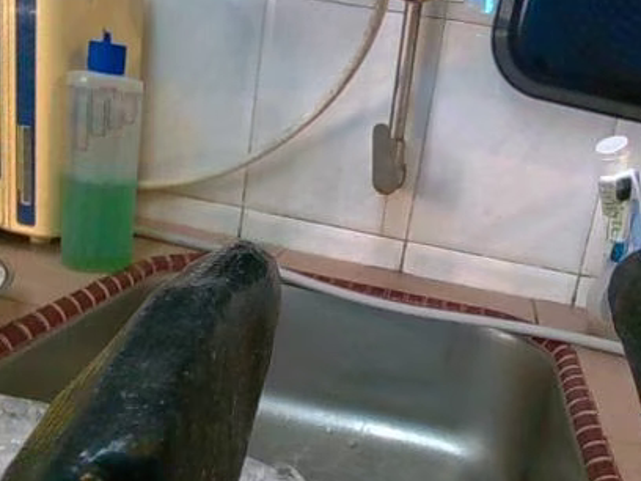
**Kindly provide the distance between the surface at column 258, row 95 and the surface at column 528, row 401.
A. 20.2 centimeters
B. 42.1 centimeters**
B.

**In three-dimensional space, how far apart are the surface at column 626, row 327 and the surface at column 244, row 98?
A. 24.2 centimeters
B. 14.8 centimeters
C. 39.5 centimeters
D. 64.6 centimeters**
D.

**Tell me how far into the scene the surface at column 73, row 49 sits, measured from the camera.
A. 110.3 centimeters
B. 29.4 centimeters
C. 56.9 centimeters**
C.

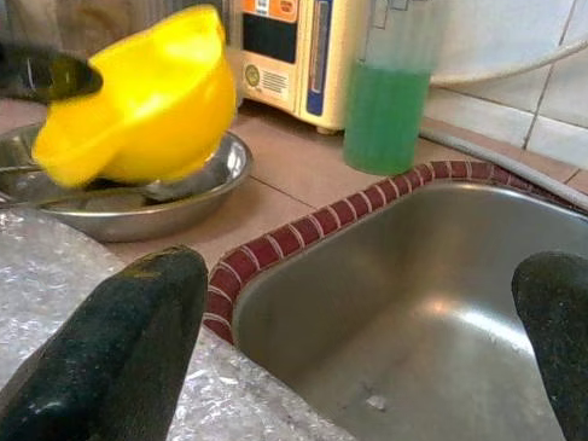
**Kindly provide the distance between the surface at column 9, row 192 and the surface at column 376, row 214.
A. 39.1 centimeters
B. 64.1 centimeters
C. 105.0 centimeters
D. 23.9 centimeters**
D.

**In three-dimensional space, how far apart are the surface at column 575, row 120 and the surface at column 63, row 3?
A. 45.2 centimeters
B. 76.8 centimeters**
A.

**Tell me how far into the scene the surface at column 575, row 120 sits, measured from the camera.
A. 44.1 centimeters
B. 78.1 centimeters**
A.

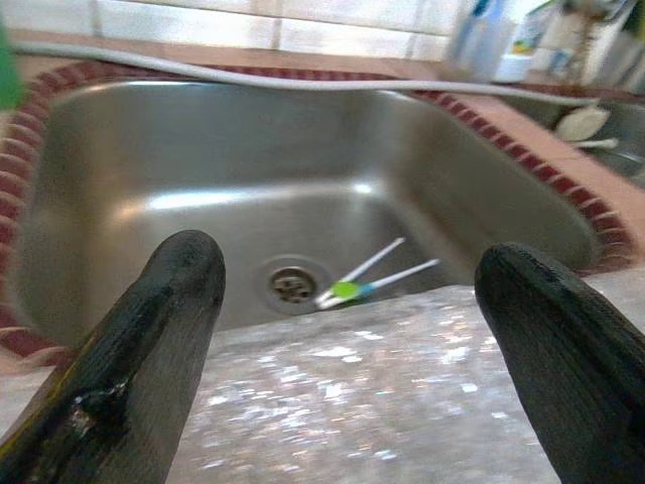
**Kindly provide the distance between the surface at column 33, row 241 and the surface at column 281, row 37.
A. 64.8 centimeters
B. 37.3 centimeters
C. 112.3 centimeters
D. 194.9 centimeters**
B.

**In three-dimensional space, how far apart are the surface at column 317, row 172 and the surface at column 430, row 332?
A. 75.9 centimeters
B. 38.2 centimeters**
B.

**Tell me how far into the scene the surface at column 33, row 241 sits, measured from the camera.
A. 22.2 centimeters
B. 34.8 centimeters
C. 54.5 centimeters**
A.

